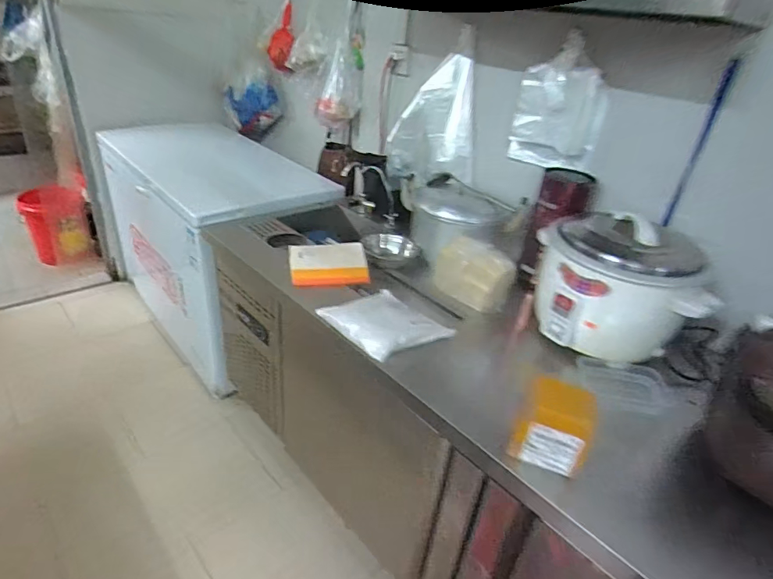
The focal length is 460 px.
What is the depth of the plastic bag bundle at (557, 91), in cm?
122.6
